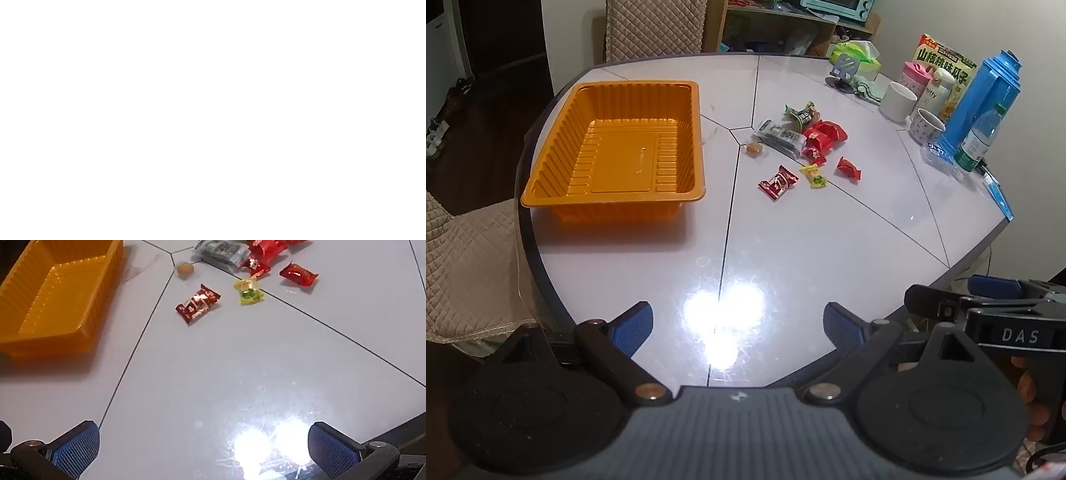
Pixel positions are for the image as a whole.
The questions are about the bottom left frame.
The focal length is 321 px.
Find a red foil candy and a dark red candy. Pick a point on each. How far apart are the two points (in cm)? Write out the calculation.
Red foil candy: at (299, 274), depth ≈ 41.3 cm
Dark red candy: at (198, 304), depth ≈ 41.7 cm
Offset across the image ≈ 14.2 cm
Depth offset = 41.7 − 41.3 = 0.4 cm
Distance = √(offset across the image² + depth offset²) = √(14.2² + 0.4²) = 14.2 cm
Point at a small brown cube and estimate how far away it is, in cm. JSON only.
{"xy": [185, 269], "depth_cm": 46.9}
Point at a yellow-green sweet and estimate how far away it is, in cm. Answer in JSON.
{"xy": [250, 292], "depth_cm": 41.6}
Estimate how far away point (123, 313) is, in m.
0.453
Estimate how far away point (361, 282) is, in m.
0.410
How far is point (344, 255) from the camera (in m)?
0.451
